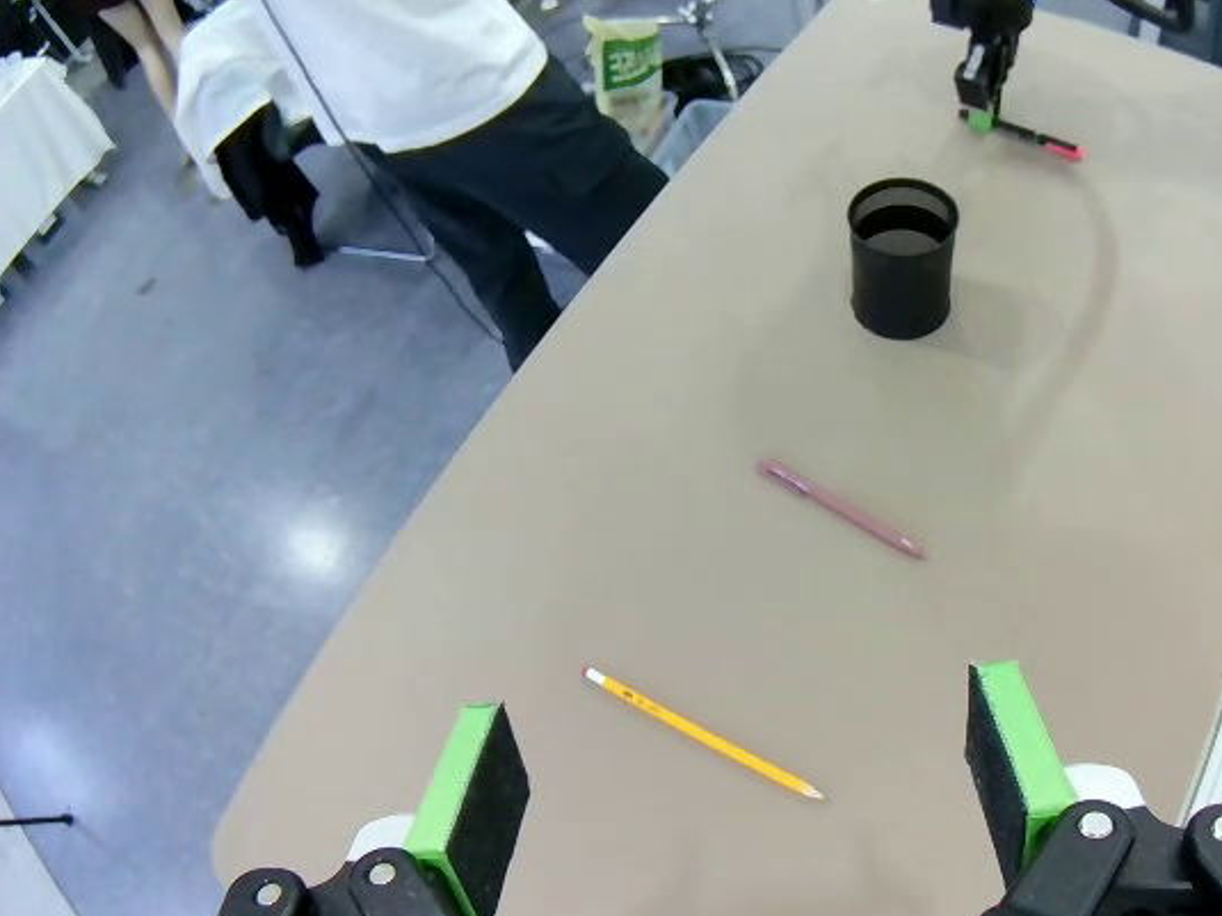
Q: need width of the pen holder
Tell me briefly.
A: About 7.3cm.
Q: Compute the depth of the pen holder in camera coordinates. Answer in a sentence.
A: The depth is 62.2cm.
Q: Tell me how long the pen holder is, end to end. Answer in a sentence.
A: I'd guess 12.7cm.
